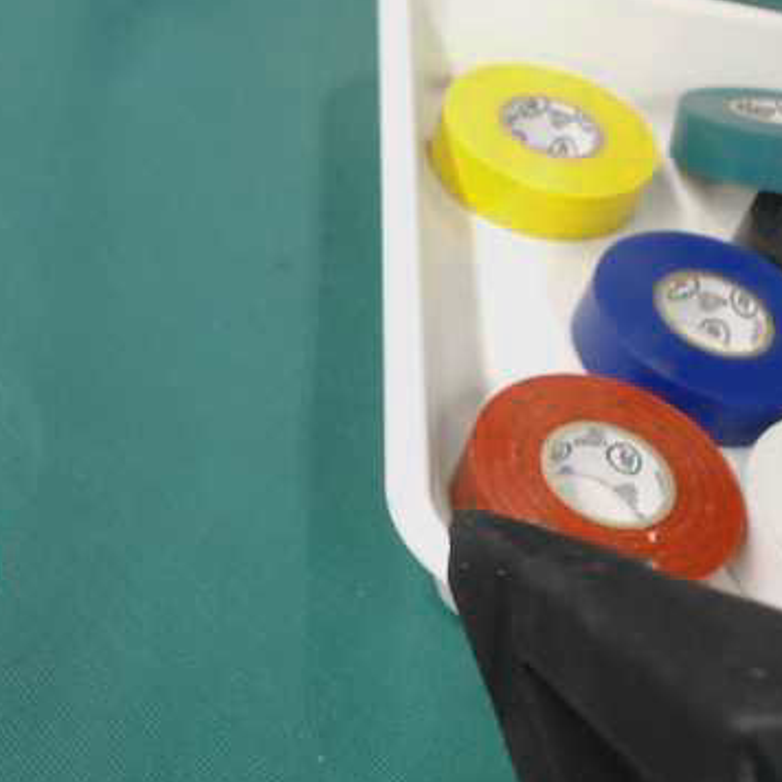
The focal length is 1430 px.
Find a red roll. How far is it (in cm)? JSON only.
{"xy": [589, 457], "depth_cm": 37.9}
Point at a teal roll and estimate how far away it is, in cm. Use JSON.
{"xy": [765, 139], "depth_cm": 45.9}
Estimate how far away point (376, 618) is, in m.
0.357
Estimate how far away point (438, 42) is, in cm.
51.6
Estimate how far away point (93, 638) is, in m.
0.340
